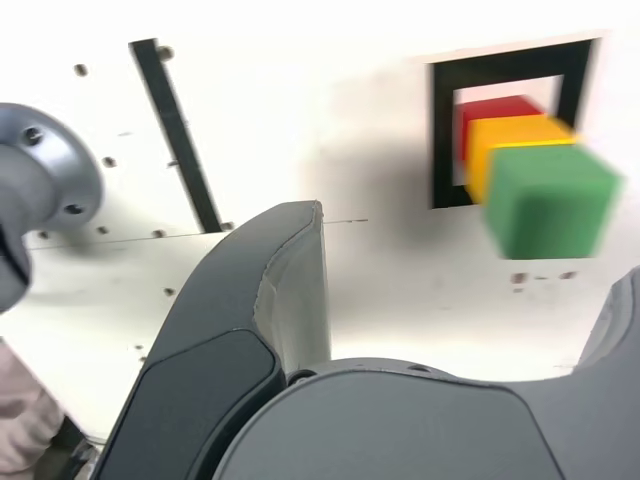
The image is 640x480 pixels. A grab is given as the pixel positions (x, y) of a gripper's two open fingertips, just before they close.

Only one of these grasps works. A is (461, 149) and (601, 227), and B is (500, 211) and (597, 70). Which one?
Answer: A

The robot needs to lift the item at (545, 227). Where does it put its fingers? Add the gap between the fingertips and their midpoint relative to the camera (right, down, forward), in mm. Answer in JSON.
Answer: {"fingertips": [[445, 203], [628, 179]], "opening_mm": 86, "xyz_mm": [108, -24, 194]}

